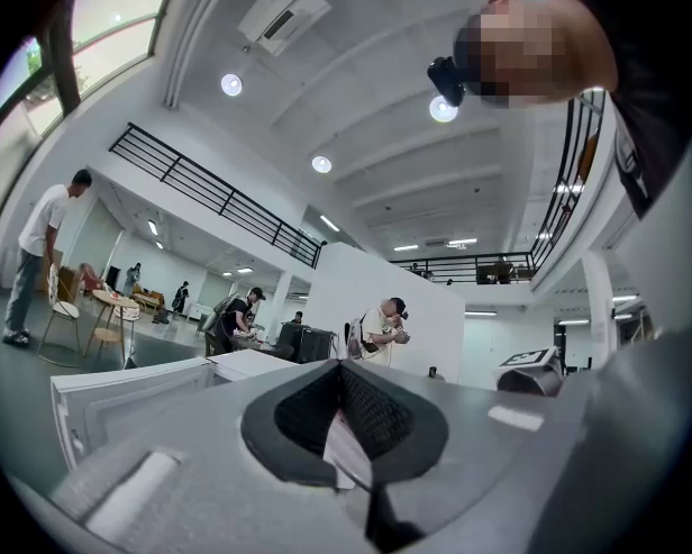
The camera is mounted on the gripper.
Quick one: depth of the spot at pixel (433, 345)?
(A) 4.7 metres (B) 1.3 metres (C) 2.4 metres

C

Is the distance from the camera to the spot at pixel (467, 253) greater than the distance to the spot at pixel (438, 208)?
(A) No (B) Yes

B

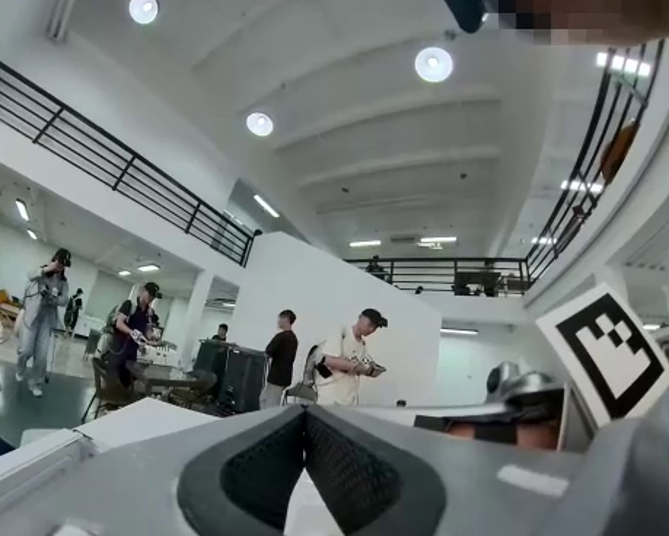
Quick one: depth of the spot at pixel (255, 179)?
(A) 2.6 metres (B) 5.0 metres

B

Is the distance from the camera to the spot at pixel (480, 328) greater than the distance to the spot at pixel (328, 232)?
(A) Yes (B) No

B

